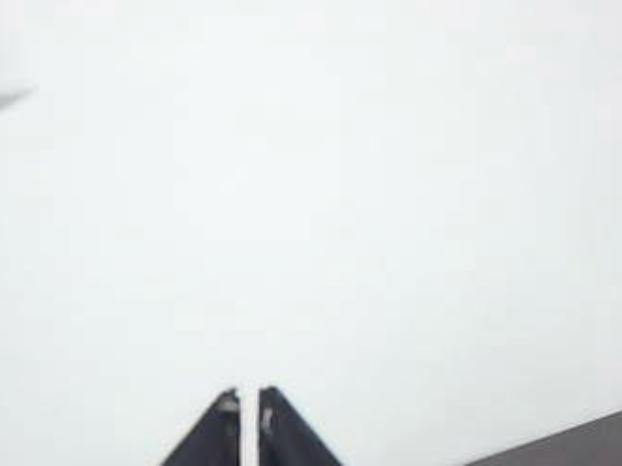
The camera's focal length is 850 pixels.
The surface at (416, 465) is at a depth of 90.6 centimetres.
The surface at (491, 314) appears at a camera distance of 91.0 centimetres.
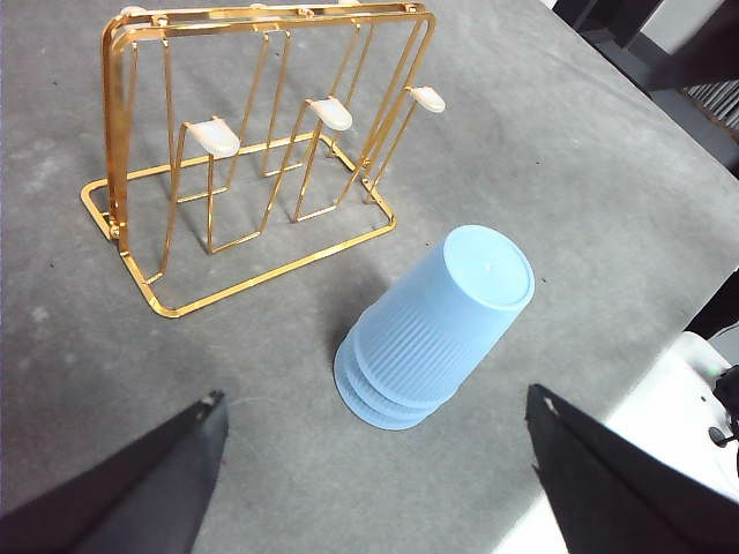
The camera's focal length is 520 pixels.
The surface at (98, 342) is at a depth of 33.5 centimetres.
The surface at (21, 276) appears at a camera distance of 33.9 centimetres.
